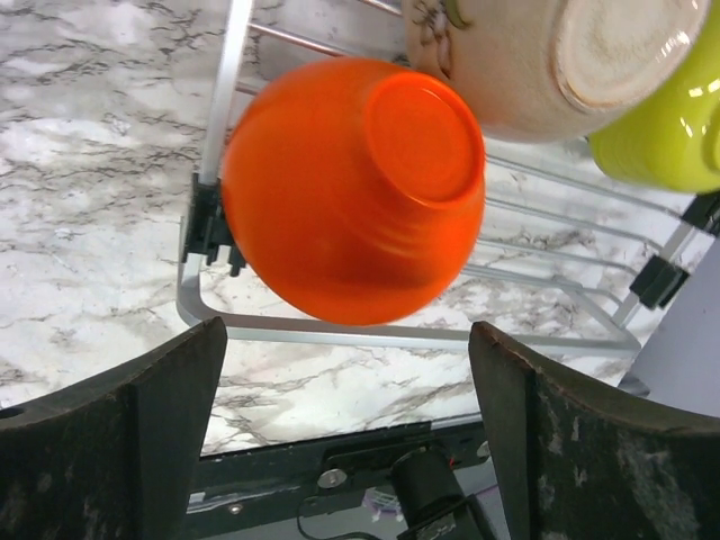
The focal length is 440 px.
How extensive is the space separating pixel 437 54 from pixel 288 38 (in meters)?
0.085

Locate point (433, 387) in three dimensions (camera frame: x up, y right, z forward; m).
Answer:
(-0.107, 0.066, 0.412)

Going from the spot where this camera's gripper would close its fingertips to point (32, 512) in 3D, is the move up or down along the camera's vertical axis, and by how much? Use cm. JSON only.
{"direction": "down", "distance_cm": 1.6}

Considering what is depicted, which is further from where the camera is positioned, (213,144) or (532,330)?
(532,330)

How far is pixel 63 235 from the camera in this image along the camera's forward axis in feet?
0.769

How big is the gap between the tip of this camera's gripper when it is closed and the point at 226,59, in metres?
0.103

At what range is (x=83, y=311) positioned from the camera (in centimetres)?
26.3

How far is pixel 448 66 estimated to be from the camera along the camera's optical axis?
0.547ft

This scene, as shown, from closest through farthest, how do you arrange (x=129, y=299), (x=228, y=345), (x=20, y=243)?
(x=20, y=243) < (x=129, y=299) < (x=228, y=345)

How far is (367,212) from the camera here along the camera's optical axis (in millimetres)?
138

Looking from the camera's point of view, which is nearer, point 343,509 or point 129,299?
point 129,299

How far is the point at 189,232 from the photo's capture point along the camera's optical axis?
16.9 cm

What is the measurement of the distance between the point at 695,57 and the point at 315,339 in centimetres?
20.3

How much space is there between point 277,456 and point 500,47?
0.372 meters

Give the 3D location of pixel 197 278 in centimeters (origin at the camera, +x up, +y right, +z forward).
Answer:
(-0.2, -7.3, 19.4)

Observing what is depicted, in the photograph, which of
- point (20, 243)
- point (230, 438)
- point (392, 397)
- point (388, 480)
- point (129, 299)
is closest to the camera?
point (20, 243)

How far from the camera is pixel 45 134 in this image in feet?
0.674

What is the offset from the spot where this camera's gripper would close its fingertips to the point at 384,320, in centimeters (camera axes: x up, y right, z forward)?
(0.2, 1.4, 2.1)

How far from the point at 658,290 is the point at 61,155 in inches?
13.81

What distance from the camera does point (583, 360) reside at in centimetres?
46.6

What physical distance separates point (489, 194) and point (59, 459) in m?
0.283

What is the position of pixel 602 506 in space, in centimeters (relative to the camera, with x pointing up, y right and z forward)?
(-3.6, 3.6, 6.6)

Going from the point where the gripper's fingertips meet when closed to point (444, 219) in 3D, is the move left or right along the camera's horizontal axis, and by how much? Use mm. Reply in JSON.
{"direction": "right", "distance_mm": 33}

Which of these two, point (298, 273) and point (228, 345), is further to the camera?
point (228, 345)

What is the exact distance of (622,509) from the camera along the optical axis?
0.205 ft

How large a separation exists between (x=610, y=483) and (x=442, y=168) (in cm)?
10.4

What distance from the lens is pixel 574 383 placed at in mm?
89
